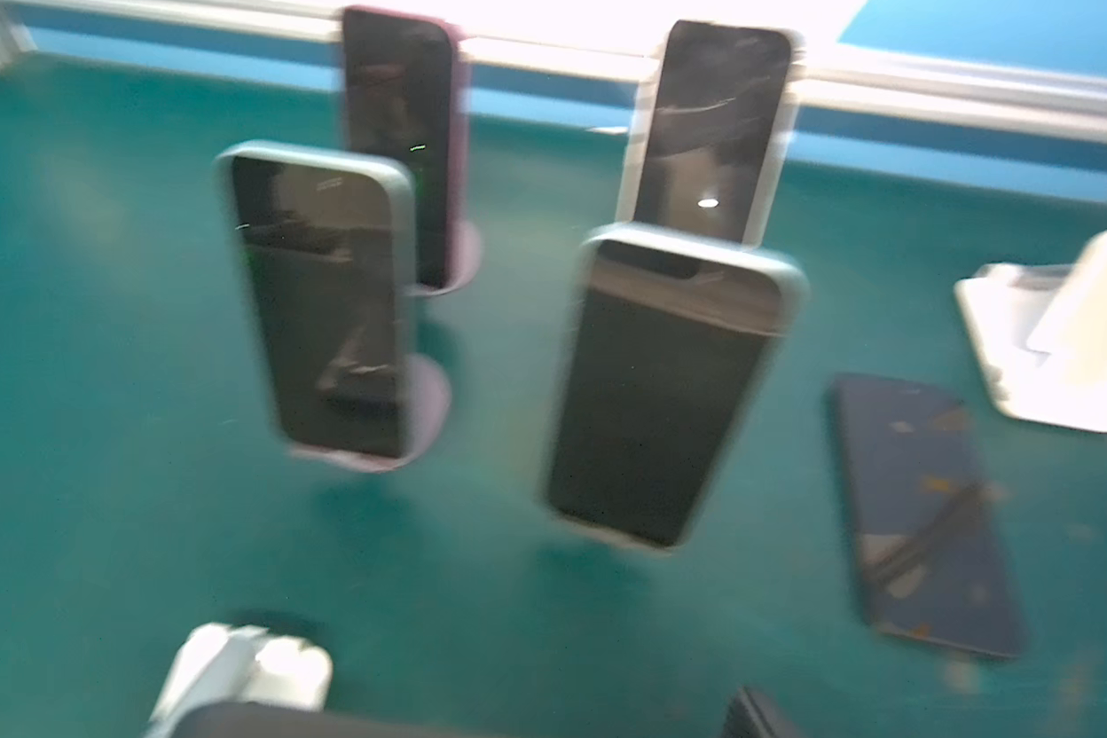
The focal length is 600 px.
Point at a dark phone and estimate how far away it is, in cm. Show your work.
Location: (920, 524)
Opposite edges: (881, 377), (951, 646)
Size in pixels = √((951 - 881)² + (646 - 377)²) = 278 px
Actual size ≈ 14.8 cm
Distance = focal length × actual size / size in pixels = 600 × 14.8 / 278 = 31.9 cm
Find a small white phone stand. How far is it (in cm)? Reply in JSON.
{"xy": [1068, 325], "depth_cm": 33.0}
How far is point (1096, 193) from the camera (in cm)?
46.6
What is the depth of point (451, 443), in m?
0.347
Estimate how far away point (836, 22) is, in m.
0.441
